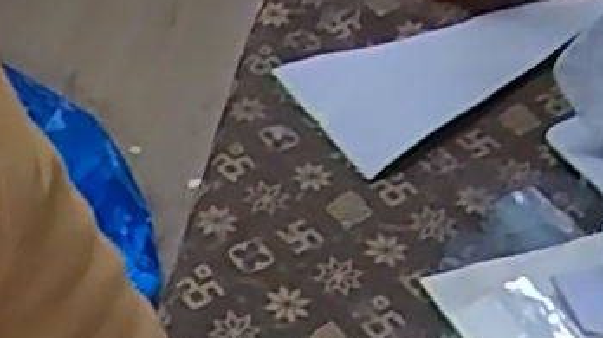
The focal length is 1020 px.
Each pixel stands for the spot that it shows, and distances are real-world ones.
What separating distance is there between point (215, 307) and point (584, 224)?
8.10 inches

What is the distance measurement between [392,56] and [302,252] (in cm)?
16.9

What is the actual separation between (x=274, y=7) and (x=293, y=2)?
0.01 m

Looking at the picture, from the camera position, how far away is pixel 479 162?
600 mm

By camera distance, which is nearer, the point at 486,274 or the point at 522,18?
the point at 486,274

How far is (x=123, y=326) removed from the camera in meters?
0.25

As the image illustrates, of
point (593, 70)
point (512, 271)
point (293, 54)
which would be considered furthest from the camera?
point (293, 54)

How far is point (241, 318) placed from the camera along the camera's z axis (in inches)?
20.32

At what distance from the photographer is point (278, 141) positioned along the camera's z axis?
1.985 ft

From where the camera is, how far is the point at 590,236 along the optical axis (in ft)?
1.78

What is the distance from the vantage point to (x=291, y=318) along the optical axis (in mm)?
519

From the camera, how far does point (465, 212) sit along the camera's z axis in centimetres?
56.9

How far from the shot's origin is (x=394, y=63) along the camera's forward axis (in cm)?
64.9

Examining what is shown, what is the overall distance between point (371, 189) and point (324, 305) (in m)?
0.09

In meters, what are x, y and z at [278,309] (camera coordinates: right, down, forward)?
(-0.012, 0.072, 0.522)

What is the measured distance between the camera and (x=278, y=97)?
2.077 feet

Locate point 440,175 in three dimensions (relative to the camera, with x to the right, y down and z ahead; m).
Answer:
(0.081, 0.004, 0.593)

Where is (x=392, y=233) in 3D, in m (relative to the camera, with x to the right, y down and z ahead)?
(0.050, 0.035, 0.557)

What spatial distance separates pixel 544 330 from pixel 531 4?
273 mm

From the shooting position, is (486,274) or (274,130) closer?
(486,274)

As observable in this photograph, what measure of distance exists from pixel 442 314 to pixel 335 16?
246mm

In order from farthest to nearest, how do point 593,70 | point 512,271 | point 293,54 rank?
point 293,54 > point 593,70 > point 512,271

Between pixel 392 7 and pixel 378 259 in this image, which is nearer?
pixel 378 259
